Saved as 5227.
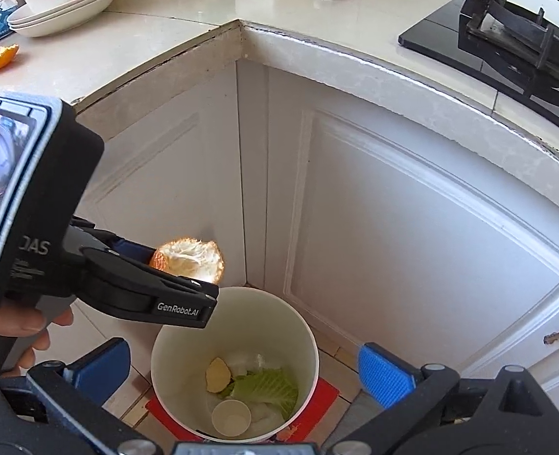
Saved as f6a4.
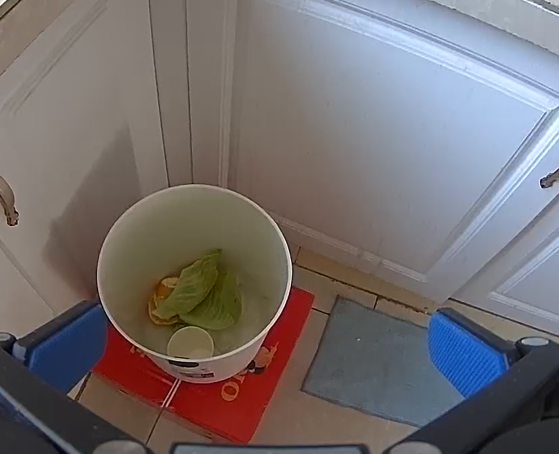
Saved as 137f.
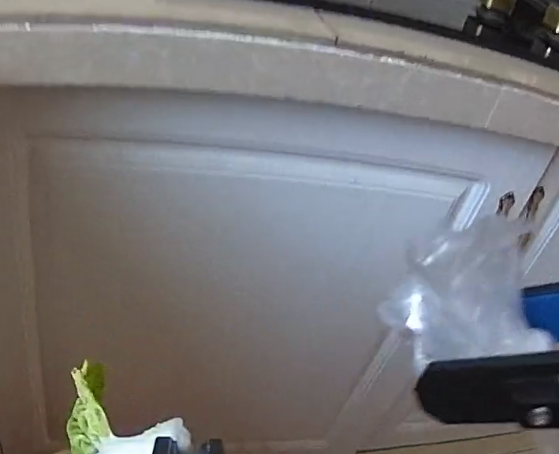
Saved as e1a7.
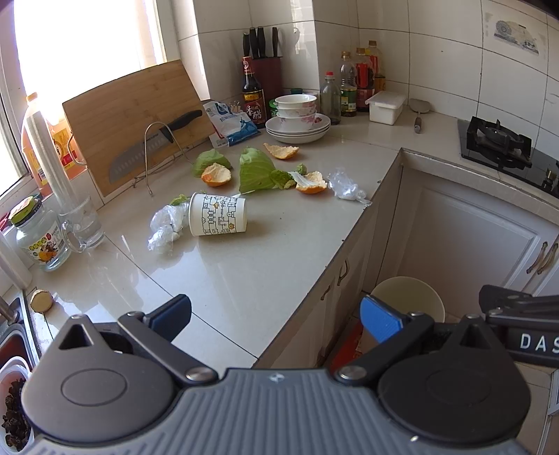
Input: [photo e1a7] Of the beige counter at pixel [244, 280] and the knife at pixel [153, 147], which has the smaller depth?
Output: The beige counter.
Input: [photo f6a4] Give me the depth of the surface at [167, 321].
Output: 80.2 cm.
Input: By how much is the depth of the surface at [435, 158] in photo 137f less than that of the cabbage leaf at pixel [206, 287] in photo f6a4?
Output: 26.1 cm.
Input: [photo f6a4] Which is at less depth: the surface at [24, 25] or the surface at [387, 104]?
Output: The surface at [24, 25].
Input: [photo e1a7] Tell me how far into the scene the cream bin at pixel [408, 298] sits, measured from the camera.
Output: 77.2 cm.
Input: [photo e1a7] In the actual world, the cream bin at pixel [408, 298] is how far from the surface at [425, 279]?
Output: 19.3 cm.
